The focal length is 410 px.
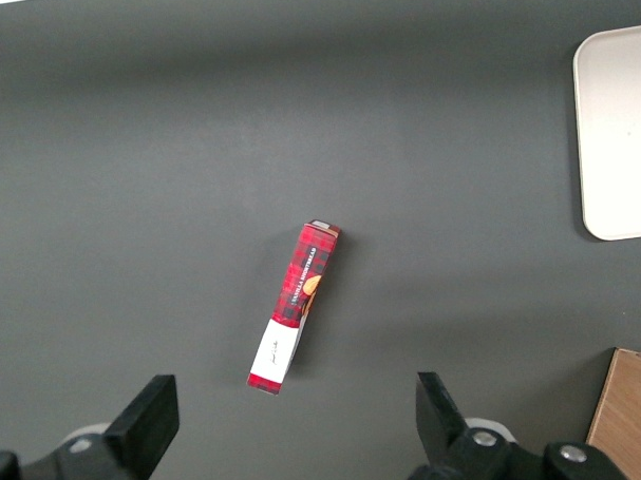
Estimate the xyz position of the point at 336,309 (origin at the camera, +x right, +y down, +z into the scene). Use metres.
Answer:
(0.022, 0.096, 0.566)

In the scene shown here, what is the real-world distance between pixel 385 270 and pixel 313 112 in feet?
0.763

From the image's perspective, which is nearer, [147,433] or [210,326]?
[147,433]

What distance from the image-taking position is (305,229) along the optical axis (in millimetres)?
482

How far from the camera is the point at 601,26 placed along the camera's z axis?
0.514m

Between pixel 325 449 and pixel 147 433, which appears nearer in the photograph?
pixel 147 433

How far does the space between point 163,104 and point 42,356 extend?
1.320 feet

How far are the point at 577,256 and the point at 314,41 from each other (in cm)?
45.0

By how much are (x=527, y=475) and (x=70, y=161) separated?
2.083 feet

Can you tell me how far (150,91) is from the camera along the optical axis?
0.550m

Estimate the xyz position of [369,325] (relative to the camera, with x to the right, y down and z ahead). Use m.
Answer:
(0.067, 0.119, 0.566)

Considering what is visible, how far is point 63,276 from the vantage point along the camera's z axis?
0.581 m

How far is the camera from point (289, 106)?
543 millimetres

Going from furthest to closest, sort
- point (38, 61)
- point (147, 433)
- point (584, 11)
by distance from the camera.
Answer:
1. point (38, 61)
2. point (584, 11)
3. point (147, 433)

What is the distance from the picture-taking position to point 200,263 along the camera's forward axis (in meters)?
0.569

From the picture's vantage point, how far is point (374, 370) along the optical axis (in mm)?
573

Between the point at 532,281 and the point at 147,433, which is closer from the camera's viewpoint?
the point at 147,433

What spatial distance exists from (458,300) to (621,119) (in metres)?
0.311

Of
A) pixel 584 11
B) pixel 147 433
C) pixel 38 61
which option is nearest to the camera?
pixel 147 433

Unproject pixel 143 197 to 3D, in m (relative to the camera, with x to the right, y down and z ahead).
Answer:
(-0.244, -0.058, 0.565)

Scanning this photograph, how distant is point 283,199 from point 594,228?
41.3cm

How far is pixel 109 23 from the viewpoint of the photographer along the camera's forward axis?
545 millimetres

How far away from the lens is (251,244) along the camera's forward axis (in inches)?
22.16
